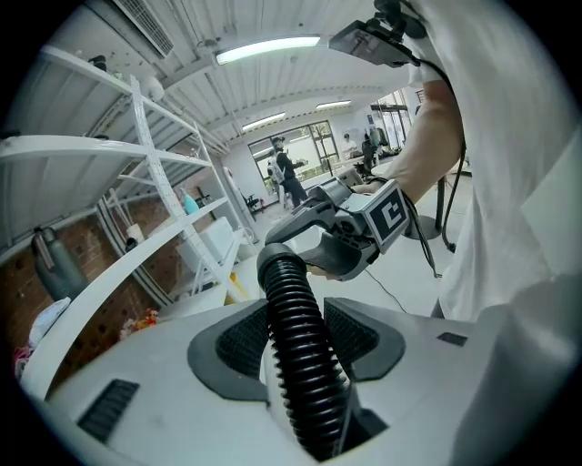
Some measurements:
The surface at x=396, y=296 is at a depth of 1.0 m.
Ranking the surface at x=211, y=141 and the surface at x=294, y=113 by depth, the farther comes out as the surface at x=294, y=113.
Of the surface at x=376, y=293 and the surface at x=322, y=153, the one with the larger depth is the surface at x=322, y=153.
Between the surface at x=322, y=153 and the surface at x=255, y=291, the distance is 5.7 m.
In terms of distance to the camera, between the surface at x=308, y=175 and the surface at x=255, y=291 the larger belongs to the surface at x=308, y=175.
As the crow flies, the surface at x=294, y=113 to the surface at x=376, y=293 is 5.7 m.
